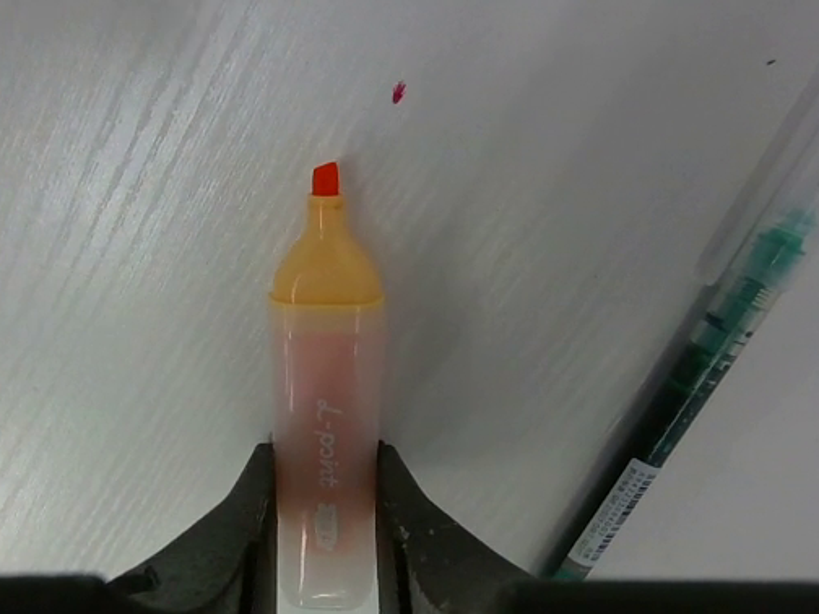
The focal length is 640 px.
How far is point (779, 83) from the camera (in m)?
0.116
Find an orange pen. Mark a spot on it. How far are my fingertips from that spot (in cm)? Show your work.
Where the fingertips would meet: at (328, 460), depth ≈ 14.9 cm
Orange pen: at (327, 296), depth ≈ 12.2 cm
Forward = object depth - fingertip depth = 12.2 - 14.9 = -2.7 cm
Right of the fingertips ≈ 0.0 cm
Down from the fingertips ≈ -3.5 cm
Straight-line distance = sqrt(forward^2 + right^2 + down^2) = sqrt((-2.7)^2 + 0.0^2 + (-3.5)^2) = 4.4 cm
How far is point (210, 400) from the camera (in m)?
0.146
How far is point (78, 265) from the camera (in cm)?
13.5
